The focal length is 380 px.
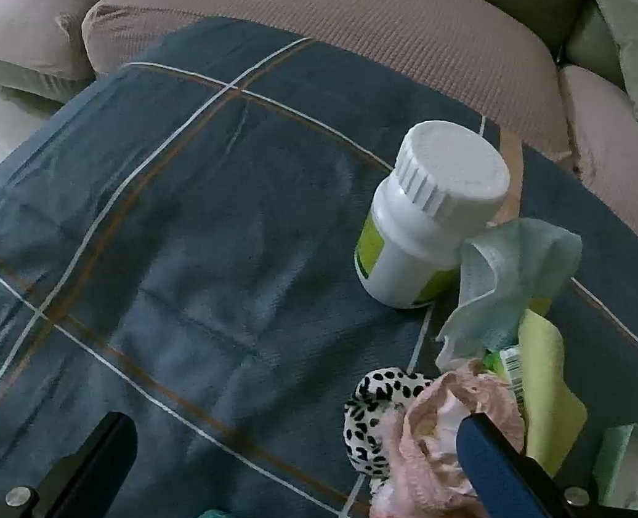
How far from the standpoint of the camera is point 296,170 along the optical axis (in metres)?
0.250

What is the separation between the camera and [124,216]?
0.208 m

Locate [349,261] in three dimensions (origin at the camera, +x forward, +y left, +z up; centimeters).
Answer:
(22.7, -1.8, -0.2)

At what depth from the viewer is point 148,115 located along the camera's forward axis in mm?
250

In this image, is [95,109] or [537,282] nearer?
[537,282]

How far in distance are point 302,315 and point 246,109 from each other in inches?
6.51

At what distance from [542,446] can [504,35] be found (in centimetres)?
64.9

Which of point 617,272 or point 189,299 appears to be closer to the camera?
point 189,299

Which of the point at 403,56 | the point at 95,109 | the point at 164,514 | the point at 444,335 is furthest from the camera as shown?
the point at 403,56

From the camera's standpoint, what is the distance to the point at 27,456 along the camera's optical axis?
13.3cm

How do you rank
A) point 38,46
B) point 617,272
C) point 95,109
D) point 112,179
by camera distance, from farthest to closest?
1. point 38,46
2. point 617,272
3. point 95,109
4. point 112,179

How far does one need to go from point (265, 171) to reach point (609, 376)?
29.7 cm

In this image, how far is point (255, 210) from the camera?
0.751 feet

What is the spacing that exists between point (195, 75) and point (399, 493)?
0.324 meters

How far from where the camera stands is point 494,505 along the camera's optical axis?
75 mm

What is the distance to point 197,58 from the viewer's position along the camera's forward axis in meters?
0.301

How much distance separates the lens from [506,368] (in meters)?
0.166

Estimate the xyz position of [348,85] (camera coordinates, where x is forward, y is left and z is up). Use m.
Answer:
(0.317, -0.029, 0.159)

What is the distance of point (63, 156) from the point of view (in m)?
0.219

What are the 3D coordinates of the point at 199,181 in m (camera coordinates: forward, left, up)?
(0.230, 0.075, 0.051)

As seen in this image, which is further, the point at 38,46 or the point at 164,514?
the point at 38,46

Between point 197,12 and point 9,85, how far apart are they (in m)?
0.727

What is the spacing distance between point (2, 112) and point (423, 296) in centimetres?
142.5
